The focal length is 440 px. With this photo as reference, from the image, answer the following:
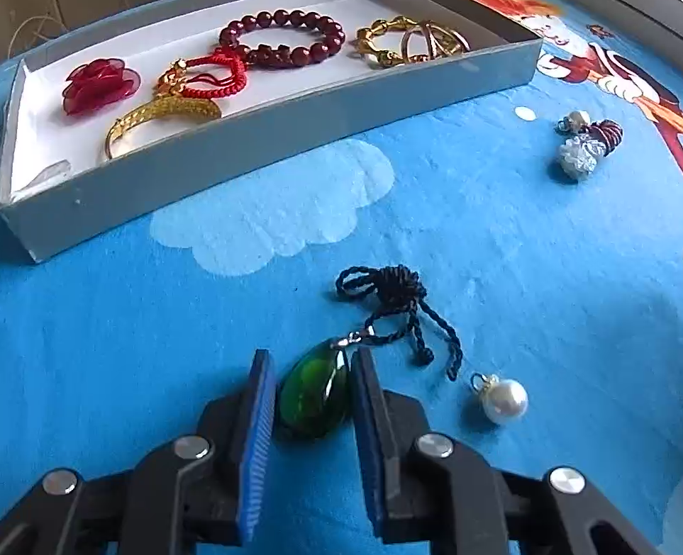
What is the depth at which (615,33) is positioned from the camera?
329 mm

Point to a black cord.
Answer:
[397,300]

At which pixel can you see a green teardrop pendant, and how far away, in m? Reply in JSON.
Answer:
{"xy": [315, 402], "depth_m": 0.119}

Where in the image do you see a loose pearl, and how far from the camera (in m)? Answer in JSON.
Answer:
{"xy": [505, 400], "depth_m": 0.116}

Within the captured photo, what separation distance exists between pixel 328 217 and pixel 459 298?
0.058 meters

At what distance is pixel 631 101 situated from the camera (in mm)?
241

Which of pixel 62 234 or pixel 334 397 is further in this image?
pixel 62 234

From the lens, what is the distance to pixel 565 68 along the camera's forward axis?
256mm

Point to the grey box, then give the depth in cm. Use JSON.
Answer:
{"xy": [279, 135], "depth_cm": 17.0}

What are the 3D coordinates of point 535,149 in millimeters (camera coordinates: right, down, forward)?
(98, -62, 197)

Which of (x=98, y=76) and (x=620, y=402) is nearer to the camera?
(x=620, y=402)

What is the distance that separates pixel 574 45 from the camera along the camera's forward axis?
0.949ft

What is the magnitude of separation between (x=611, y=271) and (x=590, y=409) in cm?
6.3

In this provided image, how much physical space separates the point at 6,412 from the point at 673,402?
0.239 m

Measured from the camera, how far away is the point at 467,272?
0.153 meters

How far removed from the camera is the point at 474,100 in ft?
0.718

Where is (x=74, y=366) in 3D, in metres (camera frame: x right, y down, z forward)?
(-0.090, 0.031, 0.126)

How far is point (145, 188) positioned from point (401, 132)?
11.8cm

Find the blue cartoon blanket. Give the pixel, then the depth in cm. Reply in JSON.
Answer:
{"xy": [31, 360], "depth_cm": 12.5}

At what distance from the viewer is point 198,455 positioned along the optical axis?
7.4 cm

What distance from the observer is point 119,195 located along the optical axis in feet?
0.486

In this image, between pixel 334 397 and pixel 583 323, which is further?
pixel 583 323
